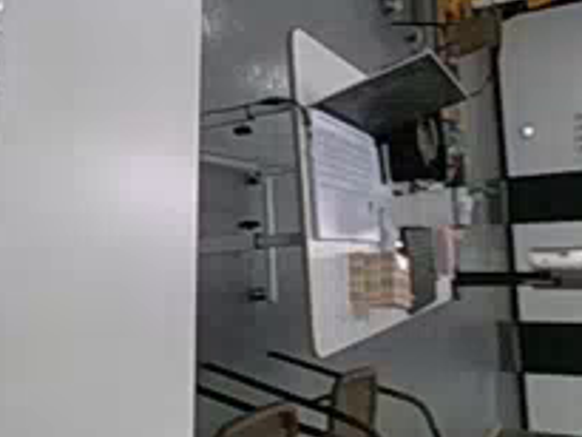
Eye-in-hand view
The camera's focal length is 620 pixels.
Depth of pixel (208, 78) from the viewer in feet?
7.3 ft.
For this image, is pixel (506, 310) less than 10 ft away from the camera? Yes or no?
No.
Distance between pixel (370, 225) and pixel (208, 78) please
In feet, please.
3.7 ft.
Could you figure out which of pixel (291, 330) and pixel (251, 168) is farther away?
Pixel (291, 330).
